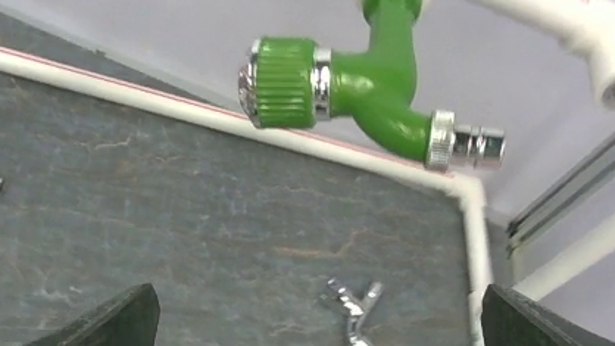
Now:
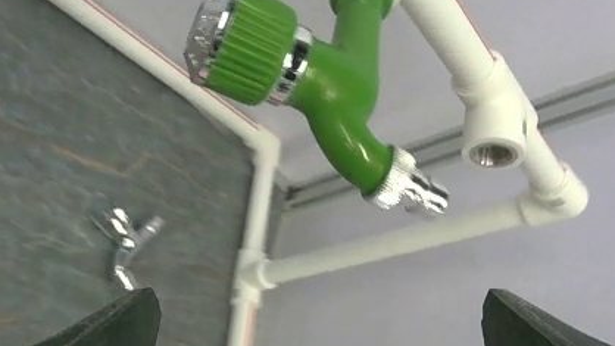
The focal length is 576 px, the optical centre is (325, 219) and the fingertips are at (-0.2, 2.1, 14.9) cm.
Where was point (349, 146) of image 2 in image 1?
[393, 129]
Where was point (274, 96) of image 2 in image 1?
[317, 112]
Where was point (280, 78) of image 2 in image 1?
[314, 96]
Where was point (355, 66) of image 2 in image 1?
[382, 61]
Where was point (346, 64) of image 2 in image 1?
[373, 62]
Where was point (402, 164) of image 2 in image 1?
[440, 121]
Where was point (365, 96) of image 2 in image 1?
[399, 82]
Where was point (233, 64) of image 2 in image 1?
[268, 99]
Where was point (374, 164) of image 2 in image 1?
[416, 133]
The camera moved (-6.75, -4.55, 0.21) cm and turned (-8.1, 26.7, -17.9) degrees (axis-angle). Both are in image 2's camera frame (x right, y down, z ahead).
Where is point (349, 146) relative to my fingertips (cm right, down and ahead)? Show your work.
Match in image 1: (393, 129)
Lens distortion: small
Corrected for the turn = (393, 129) rotated by (8.1, -26.7, 17.9) degrees = (159, 20)
Parallax in x = 159 - 349 = -190 px
Pixels from centre = 159 - 325 = -166 px
Depth = (focal length · move right - pixels from centre · move ahead) / parallax = (576 · (-6.75) - (-166) · 0.21) / (-190) = (-3888 - (-34.86)) / (-190) = -3853.14 / (-190) = 20.3 cm
Right of the camera = (x - centre x) · depth / focal length = (349 - 325) · 20.3 / 576 = 0.8 cm
Down from the camera = (y - centre y) · depth / focal length = (146 - 219) · 20.3 / 576 = -2.6 cm
Offset = (right, down, depth) - fingertips = (0.8, -2.6, 20.3) - (-0.2, 2.1, 14.9) = (1.0, -4.7, 5.4) cm
Between the fingers? no
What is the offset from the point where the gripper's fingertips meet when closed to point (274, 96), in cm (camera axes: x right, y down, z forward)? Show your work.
Match in image 1: (317, 112)
Lens distortion: small
Corrected for the turn = (317, 112) rotated by (8.1, -26.7, 17.9) degrees = (79, -36)
Parallax in x = 79 - 274 = -195 px
Pixels from centre = 79 - 325 = -246 px
Depth = (focal length · move right - pixels from centre · move ahead) / parallax = (576 · (-6.75) - (-246) · 0.21) / (-195) = (-3888 - (-51.66)) / (-195) = -3836.34 / (-195) = 19.7 cm
Right of the camera = (x - centre x) · depth / focal length = (274 - 325) · 19.7 / 576 = -1.7 cm
Down from the camera = (y - centre y) · depth / focal length = (96 - 219) · 19.7 / 576 = -4.2 cm
Offset = (right, down, depth) - fingertips = (-1.7, -4.2, 19.7) - (-0.2, 2.1, 14.9) = (-1.5, -6.3, 4.8) cm
Between the fingers? no
